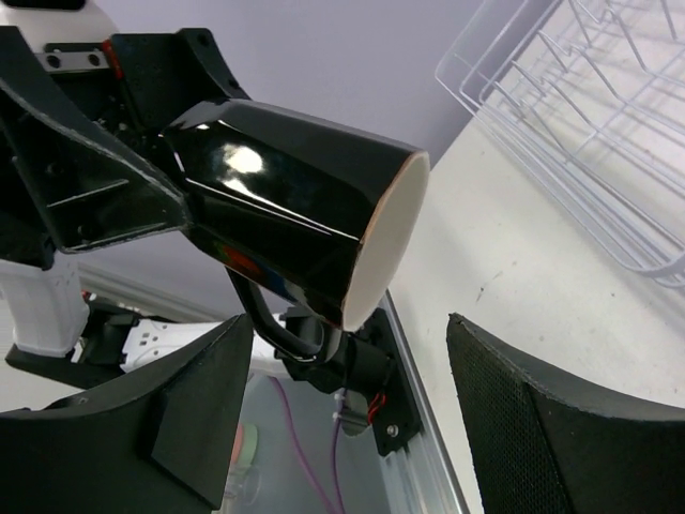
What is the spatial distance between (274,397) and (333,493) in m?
0.288

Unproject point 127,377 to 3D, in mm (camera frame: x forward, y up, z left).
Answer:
(91, -25, 48)

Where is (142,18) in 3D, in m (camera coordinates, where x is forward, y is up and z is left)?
(0.529, 0.311, 0.265)

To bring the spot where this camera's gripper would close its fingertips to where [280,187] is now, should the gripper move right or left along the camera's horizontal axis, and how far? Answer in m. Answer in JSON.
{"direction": "left", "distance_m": 0.024}

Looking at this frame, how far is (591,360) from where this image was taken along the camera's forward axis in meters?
0.334

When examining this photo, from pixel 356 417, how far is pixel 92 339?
13.10 inches

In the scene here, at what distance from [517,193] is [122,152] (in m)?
0.420

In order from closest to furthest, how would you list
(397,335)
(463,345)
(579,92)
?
(463,345), (579,92), (397,335)

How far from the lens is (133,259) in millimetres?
730

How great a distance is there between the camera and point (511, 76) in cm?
57.9

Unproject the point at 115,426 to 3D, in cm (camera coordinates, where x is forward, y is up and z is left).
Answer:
(6.3, -2.5, 3.6)

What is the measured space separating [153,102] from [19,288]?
0.274 m

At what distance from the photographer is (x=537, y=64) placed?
53.8 centimetres

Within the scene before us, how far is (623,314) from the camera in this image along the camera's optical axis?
32.7cm

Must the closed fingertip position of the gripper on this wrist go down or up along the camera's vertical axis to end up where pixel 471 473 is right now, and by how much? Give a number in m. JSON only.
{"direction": "down", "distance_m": 0.175}

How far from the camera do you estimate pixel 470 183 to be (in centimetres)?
56.0

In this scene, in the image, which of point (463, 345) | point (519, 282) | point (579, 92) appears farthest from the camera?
point (579, 92)

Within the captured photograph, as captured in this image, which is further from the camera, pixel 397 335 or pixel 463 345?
pixel 397 335

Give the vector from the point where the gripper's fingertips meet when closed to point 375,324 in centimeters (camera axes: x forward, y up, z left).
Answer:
(42.7, -6.6, -3.4)

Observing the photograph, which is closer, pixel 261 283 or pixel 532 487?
pixel 532 487

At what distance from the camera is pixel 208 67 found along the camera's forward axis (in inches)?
9.48

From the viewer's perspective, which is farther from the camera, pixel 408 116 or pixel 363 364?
pixel 408 116

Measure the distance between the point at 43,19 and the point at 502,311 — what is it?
1.363ft

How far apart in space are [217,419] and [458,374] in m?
0.073

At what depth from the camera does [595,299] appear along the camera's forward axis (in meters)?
0.351

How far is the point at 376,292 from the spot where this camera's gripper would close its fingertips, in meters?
0.042

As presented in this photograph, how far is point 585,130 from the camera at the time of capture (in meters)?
0.431
